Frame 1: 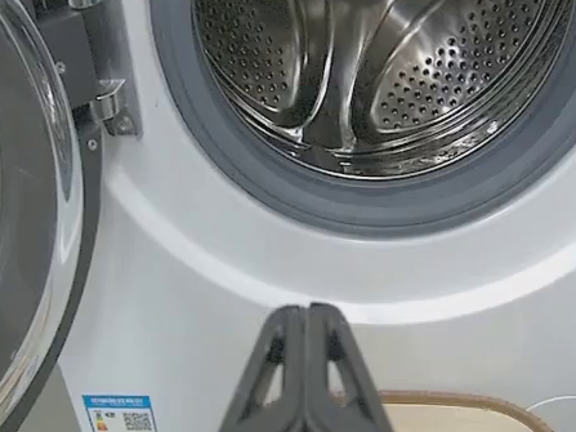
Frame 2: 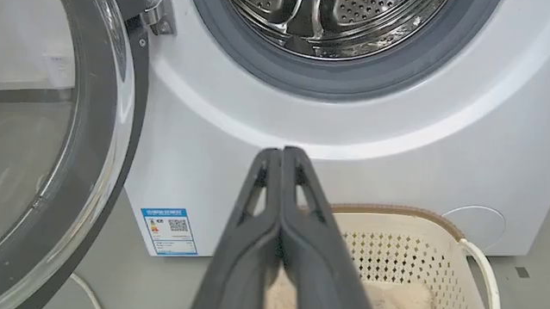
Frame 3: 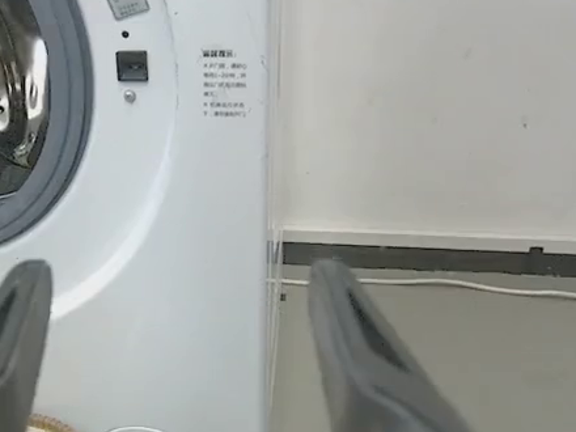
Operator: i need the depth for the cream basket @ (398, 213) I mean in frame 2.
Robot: Depth: 0.585 m.
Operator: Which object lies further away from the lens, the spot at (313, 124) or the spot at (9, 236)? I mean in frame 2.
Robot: It would be the spot at (313, 124).
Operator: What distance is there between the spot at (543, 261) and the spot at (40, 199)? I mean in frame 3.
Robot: ~0.848 m
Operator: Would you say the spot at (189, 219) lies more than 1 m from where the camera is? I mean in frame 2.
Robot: no
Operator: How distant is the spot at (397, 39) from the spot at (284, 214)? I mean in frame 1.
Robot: 0.384 m or so.
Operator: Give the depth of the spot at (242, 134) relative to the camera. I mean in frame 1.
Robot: The camera is 0.506 m from the spot at (242, 134).
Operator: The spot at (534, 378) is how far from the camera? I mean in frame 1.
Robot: It's roughly 0.570 m from the lens.
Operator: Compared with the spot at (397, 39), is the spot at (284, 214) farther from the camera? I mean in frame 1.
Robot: no
